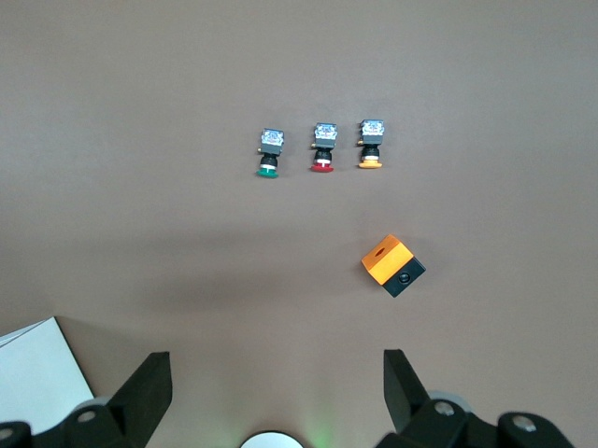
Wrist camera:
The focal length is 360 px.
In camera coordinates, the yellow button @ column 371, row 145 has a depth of 61.9cm.
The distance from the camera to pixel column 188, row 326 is 68.7cm.
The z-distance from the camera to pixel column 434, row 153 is 63.5cm.
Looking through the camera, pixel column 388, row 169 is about 64.0cm away.
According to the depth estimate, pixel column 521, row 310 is 68.0cm from the camera.
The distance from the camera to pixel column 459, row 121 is 62.6cm.
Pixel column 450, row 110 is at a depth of 62.3cm.
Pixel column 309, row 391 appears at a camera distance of 70.8cm.
